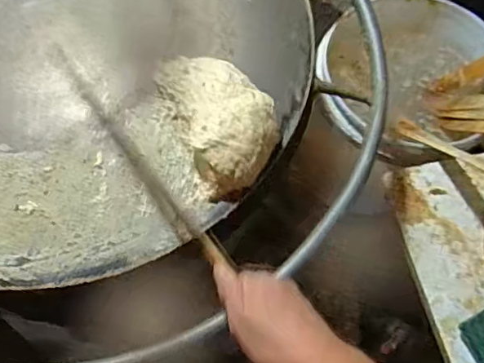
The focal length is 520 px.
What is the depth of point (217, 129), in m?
0.532
